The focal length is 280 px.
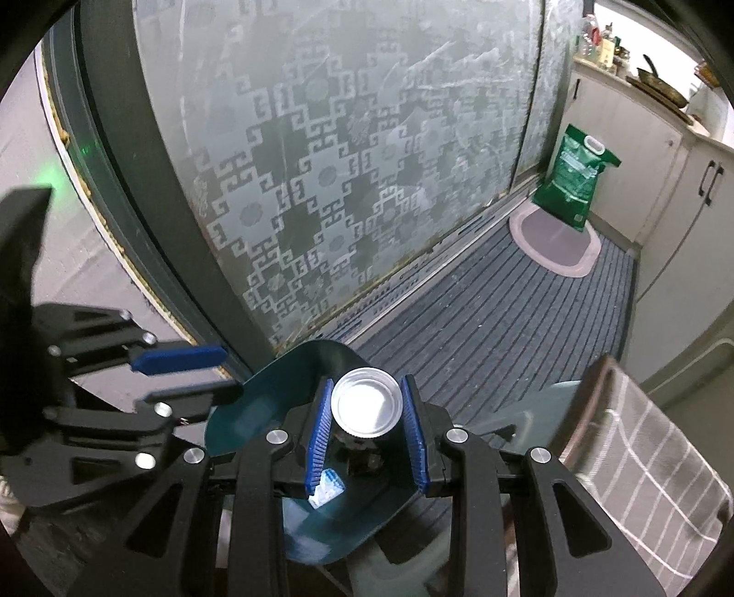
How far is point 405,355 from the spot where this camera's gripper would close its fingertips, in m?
0.52

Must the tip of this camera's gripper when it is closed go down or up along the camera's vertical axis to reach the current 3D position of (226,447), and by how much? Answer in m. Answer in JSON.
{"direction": "down", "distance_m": 0.137}

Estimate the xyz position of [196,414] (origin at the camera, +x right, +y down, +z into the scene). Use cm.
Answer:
(-8.0, 4.9, 10.8)

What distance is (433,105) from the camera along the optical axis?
0.36 m

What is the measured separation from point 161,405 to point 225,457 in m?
0.06

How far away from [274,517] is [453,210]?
69.0 cm

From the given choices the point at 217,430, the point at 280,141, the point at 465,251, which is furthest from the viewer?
the point at 465,251

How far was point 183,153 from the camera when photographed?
0.613 feet

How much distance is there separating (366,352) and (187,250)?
0.47m

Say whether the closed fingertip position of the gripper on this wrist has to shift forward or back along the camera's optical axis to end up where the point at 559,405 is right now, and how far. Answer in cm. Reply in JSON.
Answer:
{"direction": "forward", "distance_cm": 3.3}

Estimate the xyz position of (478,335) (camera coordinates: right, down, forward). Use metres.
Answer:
(0.280, 0.064, 0.664)

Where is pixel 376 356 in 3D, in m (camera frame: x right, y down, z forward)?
(0.024, 0.106, 0.643)

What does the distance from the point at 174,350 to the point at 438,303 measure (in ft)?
2.19

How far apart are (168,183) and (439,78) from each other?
406 millimetres

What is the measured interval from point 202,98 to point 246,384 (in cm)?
31.0

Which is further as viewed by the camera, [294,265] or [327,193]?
[294,265]

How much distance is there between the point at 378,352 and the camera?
648 millimetres

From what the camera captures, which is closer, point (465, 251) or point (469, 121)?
point (469, 121)

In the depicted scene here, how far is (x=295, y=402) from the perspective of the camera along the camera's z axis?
1.367 feet

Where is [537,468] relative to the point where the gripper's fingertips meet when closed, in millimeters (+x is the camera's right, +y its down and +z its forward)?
(47, 8, -70)

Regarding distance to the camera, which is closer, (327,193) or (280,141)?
(280,141)

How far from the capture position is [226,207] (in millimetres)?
260

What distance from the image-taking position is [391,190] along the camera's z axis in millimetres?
431

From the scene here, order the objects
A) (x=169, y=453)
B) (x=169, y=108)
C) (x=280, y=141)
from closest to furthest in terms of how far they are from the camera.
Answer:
(x=169, y=453) → (x=169, y=108) → (x=280, y=141)

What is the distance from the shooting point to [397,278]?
0.62m

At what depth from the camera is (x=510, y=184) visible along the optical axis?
0.81 meters

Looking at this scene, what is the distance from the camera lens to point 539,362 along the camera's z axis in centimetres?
60.9
